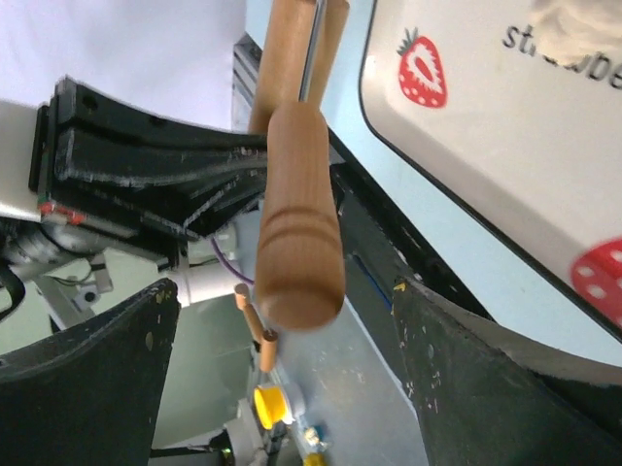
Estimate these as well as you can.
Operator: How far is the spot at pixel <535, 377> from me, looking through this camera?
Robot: about 6.6 cm
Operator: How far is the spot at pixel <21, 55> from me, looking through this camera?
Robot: about 58.7 cm
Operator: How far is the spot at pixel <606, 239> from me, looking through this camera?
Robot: about 22.3 cm
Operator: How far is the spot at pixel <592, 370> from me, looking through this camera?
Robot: about 7.1 cm
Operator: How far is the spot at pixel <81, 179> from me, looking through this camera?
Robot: about 17.9 cm
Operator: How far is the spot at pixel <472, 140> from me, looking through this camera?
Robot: about 28.9 cm
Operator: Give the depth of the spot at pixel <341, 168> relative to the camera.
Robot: about 47.6 cm
